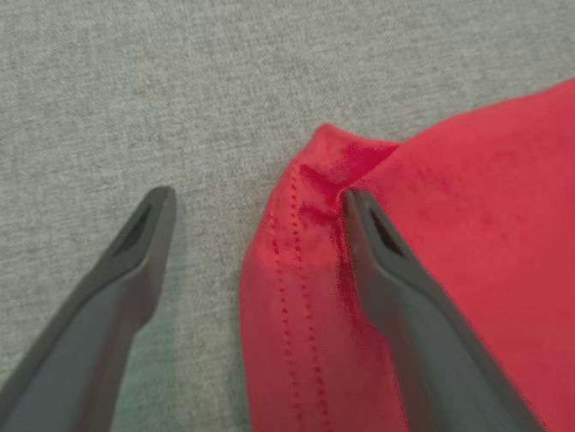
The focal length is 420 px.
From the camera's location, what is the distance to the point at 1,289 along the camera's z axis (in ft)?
0.330

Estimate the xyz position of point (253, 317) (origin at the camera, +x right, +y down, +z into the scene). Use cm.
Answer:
(-0.8, 2.4, 10.3)

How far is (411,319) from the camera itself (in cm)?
7.5

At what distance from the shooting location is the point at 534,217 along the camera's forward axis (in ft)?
0.375

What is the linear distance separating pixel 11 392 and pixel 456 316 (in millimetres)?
70

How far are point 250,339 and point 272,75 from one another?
0.239ft

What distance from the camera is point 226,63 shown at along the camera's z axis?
11.9cm

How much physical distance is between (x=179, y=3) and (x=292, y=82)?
0.044 meters

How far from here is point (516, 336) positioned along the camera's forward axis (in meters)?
0.107

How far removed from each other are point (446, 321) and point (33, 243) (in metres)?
0.097

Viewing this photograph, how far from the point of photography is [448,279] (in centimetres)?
10.8

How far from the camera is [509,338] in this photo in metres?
0.107

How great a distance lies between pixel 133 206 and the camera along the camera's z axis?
10.8 centimetres

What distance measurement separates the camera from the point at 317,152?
0.360 feet

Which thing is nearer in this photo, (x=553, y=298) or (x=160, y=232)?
(x=160, y=232)

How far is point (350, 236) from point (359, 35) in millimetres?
65

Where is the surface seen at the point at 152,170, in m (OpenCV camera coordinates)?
(-0.037, -0.012, 0.110)

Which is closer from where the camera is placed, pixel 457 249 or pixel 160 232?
pixel 160 232

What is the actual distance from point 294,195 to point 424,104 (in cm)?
4.9

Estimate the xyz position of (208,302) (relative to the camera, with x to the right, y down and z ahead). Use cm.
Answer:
(-2.0, 2.2, 10.6)
